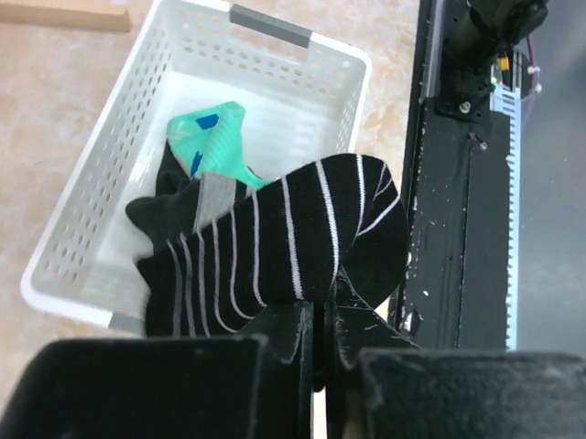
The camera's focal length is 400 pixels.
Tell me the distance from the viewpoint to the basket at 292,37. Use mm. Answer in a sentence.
The photo places the basket at 292,37 at a depth of 379 mm.

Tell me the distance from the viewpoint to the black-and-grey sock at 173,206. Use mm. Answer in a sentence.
The photo places the black-and-grey sock at 173,206 at a depth of 309 mm.

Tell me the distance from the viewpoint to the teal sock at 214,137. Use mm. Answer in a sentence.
The photo places the teal sock at 214,137 at a depth of 344 mm.

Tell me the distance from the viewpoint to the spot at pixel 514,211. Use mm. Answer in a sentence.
The photo places the spot at pixel 514,211 at a depth of 441 mm.

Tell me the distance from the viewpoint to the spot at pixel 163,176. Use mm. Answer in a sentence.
The photo places the spot at pixel 163,176 at a depth of 371 mm.

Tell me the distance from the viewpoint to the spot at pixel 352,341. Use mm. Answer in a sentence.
The photo places the spot at pixel 352,341 at a depth of 75 mm.

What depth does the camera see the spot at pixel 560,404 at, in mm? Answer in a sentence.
The depth of the spot at pixel 560,404 is 29 mm.

